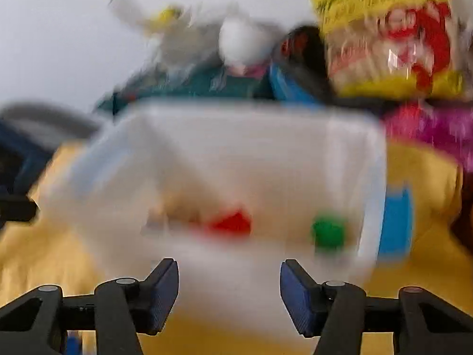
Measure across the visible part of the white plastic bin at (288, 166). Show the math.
Actual size ≈ 21.6 cm
Opposite edges: (201, 320), (222, 103)
Size in pixels = √((222 − 201)² + (320 − 103)²) = 218 px
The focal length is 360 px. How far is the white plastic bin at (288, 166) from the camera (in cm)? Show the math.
Depth = focal length × actual size / size in pixels = 360 × 21.6 / 218 = 35.7 cm
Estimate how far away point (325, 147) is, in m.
0.335
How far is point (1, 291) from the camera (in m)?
0.357
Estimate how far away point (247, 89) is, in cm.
53.7
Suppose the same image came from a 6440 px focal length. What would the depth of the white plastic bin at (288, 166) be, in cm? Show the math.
Depth = focal length × actual size / size in pixels = 6440 × 21.6 / 218 = 638.1 cm
